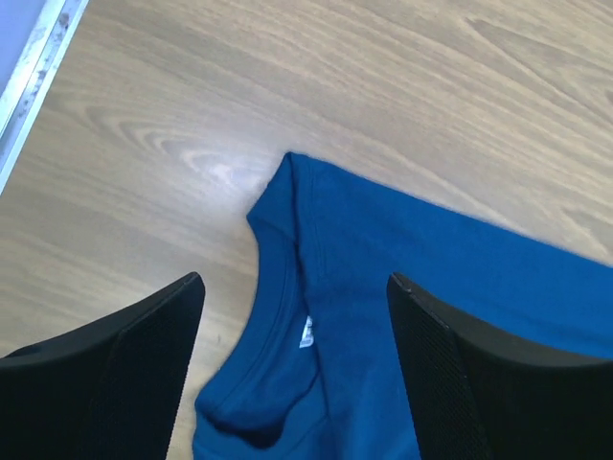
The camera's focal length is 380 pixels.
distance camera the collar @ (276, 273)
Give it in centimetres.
26 centimeters
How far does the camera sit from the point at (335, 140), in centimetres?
26 centimeters
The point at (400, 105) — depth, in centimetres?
26 centimeters
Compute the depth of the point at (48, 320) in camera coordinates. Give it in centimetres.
24 centimeters
